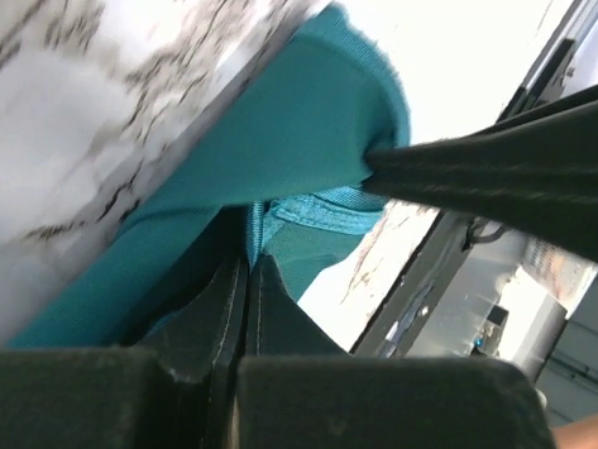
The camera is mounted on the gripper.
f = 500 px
Compute the depth difference, point (191, 48) minus point (501, 381). Report lengths in cm. Return JSON.
=> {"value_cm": 8.2}
How much farther away does point (352, 115) sit than point (162, 6) (cm)? Return JSON.
=> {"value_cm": 2.6}
Tell me the distance from the viewpoint to point (14, 299). Report lengths in cm. Return JSON.
=> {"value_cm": 10.6}
